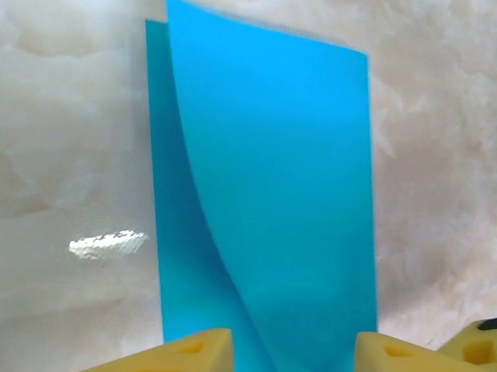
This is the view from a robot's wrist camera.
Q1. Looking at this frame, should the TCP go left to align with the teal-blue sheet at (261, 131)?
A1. yes

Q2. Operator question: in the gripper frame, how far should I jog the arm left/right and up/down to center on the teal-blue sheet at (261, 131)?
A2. left by 14 mm and up by 33 mm

